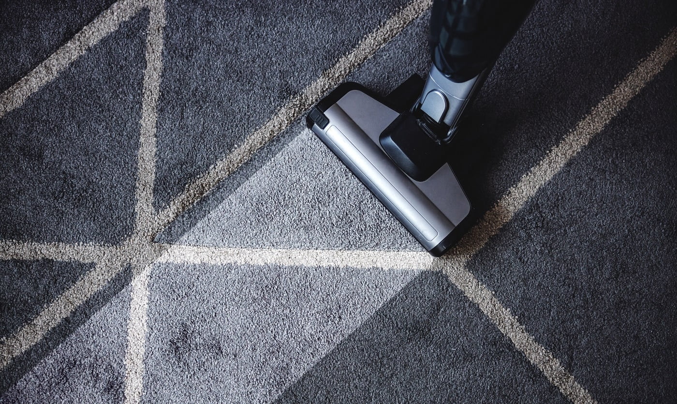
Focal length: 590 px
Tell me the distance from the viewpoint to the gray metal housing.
28.7 inches
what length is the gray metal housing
8.6 inches
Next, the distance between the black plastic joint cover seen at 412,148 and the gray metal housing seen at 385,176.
2.1 inches
